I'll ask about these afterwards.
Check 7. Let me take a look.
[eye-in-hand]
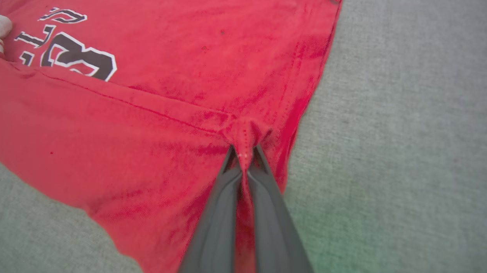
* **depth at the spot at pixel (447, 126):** 10.1 cm
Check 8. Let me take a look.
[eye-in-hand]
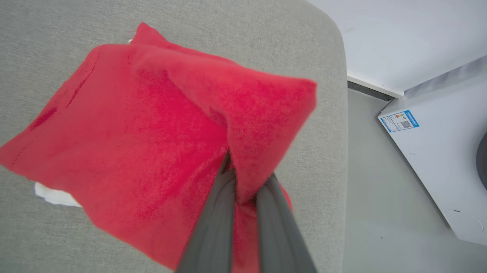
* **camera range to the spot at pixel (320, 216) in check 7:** 9.3 cm
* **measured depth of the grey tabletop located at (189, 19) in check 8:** 23.7 cm
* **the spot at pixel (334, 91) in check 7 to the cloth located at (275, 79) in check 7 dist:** 3.6 cm
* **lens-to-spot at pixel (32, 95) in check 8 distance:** 16.9 cm
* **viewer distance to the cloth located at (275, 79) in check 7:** 11.8 cm
